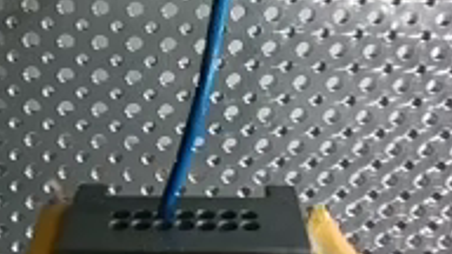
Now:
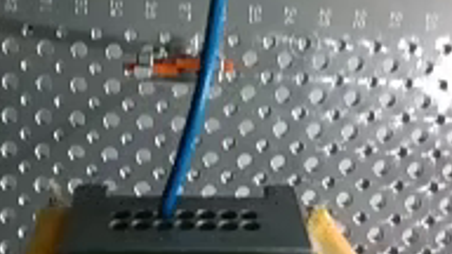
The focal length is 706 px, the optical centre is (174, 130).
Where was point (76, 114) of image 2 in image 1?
[29, 0]
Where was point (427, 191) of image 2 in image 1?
[382, 72]
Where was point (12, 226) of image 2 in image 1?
out of view
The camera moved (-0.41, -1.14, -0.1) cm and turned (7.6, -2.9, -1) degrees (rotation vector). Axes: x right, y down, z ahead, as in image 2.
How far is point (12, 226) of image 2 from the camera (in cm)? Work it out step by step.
In image 1: out of view, so can't triangulate
Estimated depth ≈ 42.4 cm
